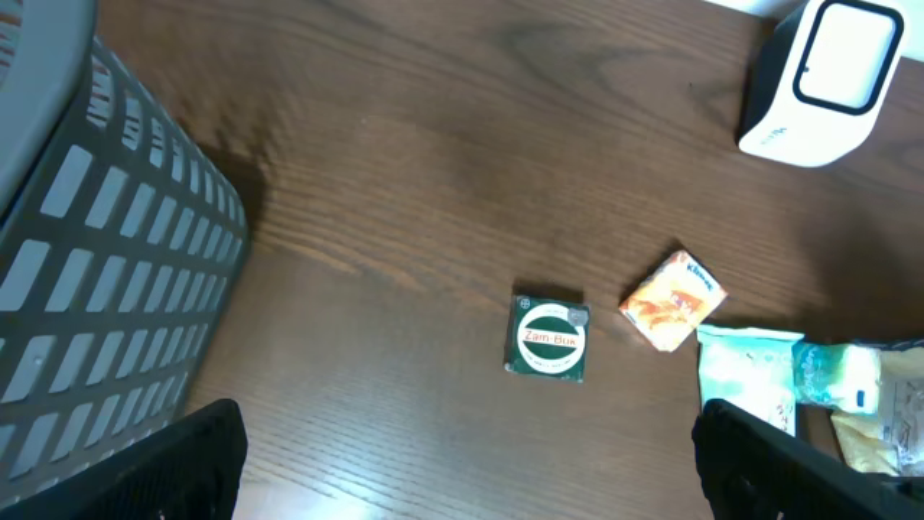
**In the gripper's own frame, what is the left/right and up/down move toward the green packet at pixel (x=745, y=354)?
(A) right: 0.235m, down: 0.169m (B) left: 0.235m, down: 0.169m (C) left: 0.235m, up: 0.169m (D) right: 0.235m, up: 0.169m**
A

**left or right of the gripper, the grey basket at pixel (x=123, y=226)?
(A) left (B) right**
A

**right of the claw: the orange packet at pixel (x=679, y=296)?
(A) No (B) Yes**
B

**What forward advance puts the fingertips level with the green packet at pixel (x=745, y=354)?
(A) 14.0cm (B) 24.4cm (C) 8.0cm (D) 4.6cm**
B

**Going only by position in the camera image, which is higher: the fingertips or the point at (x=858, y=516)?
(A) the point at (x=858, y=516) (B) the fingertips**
B

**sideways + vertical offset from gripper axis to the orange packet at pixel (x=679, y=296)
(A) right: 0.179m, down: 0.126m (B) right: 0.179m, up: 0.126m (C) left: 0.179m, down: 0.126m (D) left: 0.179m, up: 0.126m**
A

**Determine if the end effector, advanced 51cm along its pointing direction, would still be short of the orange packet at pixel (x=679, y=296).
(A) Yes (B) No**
B

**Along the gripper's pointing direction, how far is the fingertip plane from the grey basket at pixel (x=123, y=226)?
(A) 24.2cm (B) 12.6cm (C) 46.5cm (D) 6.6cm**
B

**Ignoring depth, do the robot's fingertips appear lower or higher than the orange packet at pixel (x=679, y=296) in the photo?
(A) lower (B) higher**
A

